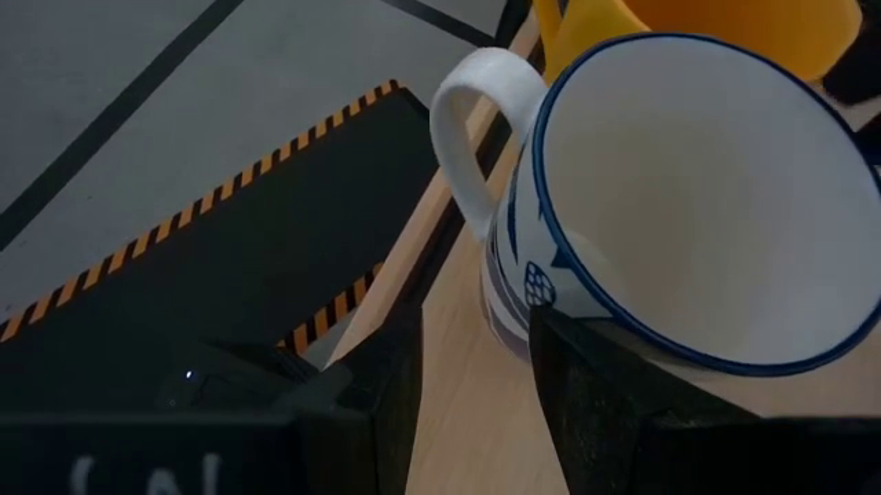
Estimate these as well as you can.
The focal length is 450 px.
<question>If the arms must not cross, with one working from the image's left and the other from its right, which object goes to the left arm, the white-inside mug at (683,220) or the handle at (493,73)?
A: the white-inside mug
B: the handle</question>
<answer>B</answer>
<question>Rotate this image 180 degrees: would the white-inside mug at (683,220) then appear higher than the handle at (493,73)?
A: no
B: yes</question>
<answer>B</answer>
<question>Sliding the white-inside mug at (683,220) straight sideways out of the frame, which way is the shorter trip, left or right?
A: right
B: left</question>
<answer>A</answer>
<question>Tearing strips off a print of this image starting at its bottom, which of the handle at (493,73) or the white-inside mug at (683,220) is torn away first?
A: the white-inside mug
B: the handle</question>
<answer>A</answer>
